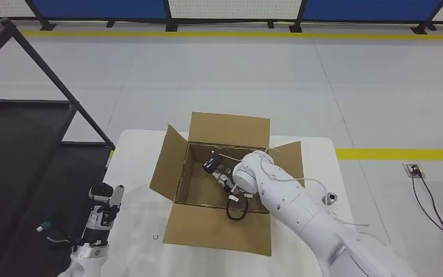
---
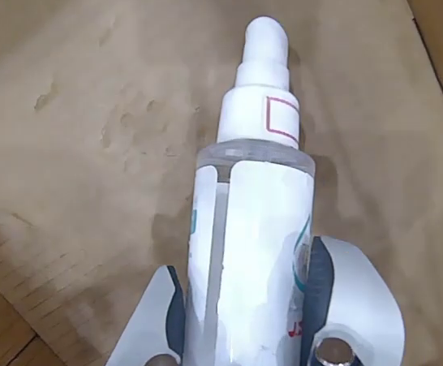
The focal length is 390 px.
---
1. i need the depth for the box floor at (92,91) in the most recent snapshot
About 17.8 cm from the camera.
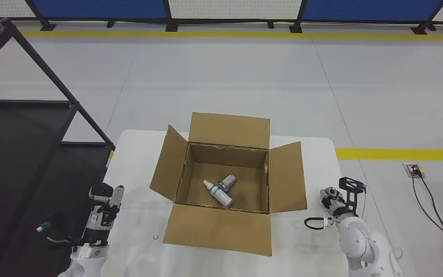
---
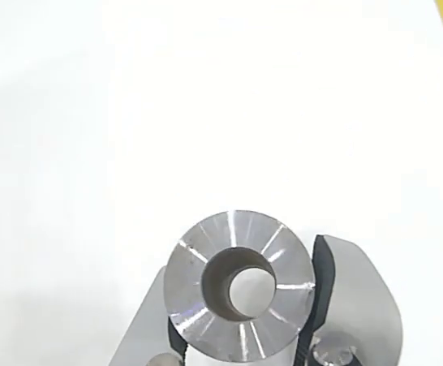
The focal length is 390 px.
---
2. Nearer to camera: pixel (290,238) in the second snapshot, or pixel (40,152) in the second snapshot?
Pixel (290,238) in the second snapshot is closest.
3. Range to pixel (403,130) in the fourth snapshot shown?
It's 16.6 cm away.
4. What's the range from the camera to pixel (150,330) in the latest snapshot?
The camera is 9.7 cm from pixel (150,330) in the latest snapshot.
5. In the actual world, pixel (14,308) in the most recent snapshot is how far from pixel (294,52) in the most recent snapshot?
Estimated: 18.8 cm.
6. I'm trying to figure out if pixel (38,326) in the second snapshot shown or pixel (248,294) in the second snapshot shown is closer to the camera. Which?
Pixel (248,294) in the second snapshot shown.
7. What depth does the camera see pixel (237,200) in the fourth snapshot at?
Somewhere near 18.1 cm.
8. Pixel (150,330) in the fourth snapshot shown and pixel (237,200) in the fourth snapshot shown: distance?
Close to 9.2 cm.
